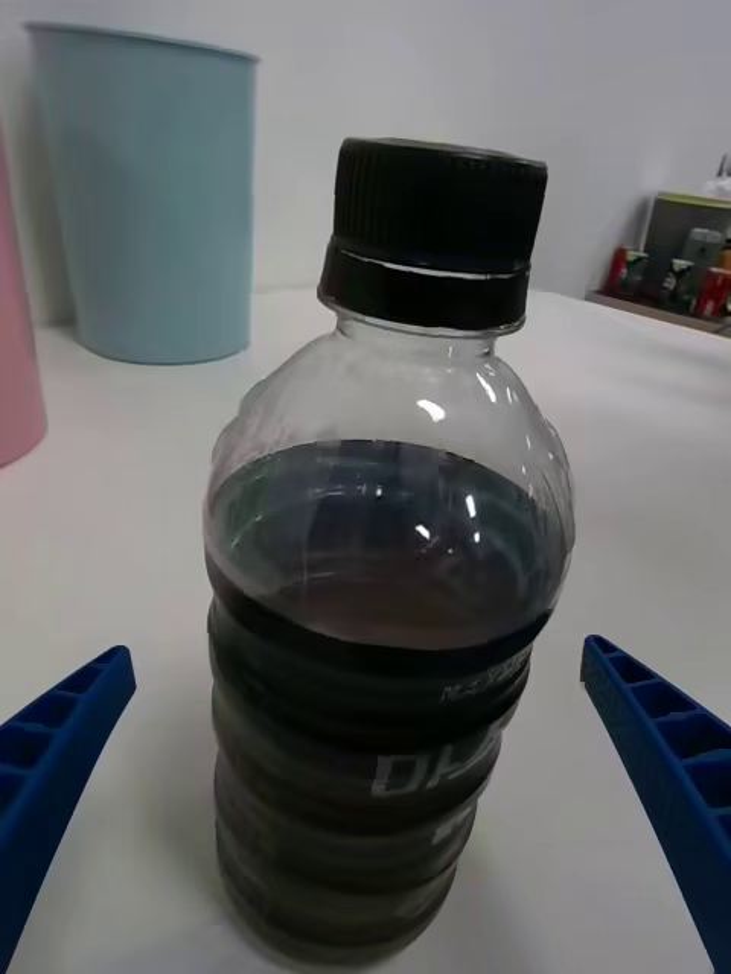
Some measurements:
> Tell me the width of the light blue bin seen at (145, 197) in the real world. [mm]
148
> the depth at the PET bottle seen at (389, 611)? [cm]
8.9
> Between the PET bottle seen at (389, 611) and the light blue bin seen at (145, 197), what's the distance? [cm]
43.6
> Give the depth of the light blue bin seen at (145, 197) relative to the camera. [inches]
16.7
